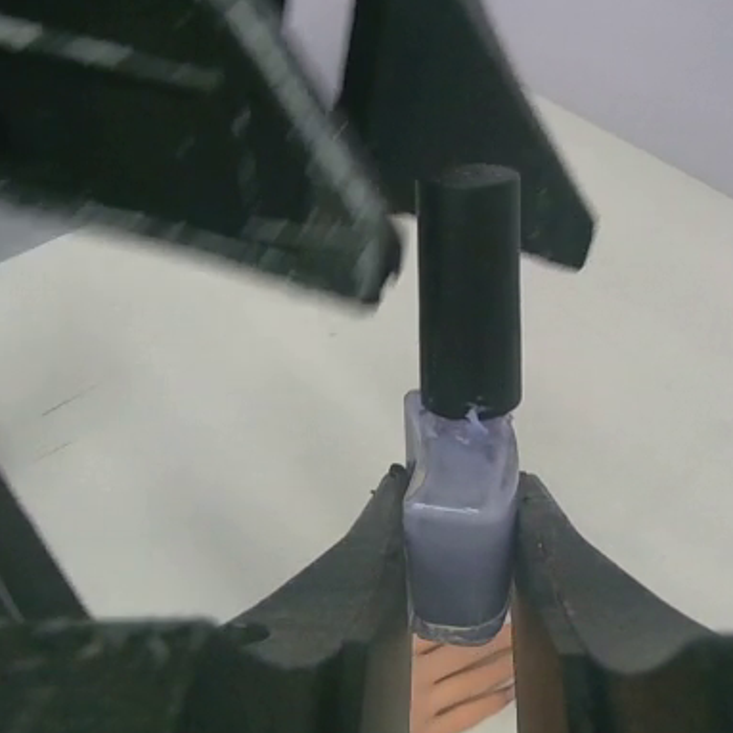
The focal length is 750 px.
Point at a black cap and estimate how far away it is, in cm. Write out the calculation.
Position in the image: (469, 314)
Edge pixels: (468, 165), (470, 410)
Apparent size = √((470 − 468)² + (410 − 165)²) = 245 px
Physical size ≈ 3.6 cm
Distance = focal length × physical size / apparent size = 750 × 3.6 / 245 = 11.0 cm
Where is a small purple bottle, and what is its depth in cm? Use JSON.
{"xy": [460, 544], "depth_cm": 11.4}
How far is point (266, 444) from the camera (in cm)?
58.2
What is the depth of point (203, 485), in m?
0.56
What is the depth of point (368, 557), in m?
0.10
